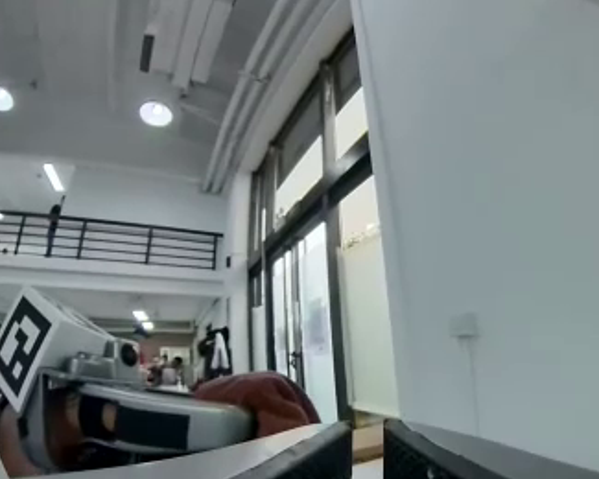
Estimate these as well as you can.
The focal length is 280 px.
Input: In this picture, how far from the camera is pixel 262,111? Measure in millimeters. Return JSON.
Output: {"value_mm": 4300}
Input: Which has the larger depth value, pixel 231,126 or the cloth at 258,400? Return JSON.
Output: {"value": "pixel 231,126"}
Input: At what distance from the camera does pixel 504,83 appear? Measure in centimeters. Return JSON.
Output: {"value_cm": 83.2}
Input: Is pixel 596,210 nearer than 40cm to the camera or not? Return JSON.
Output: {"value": false}
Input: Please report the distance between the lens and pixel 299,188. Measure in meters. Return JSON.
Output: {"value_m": 3.445}
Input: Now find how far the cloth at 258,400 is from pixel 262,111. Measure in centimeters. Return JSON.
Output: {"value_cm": 467.4}
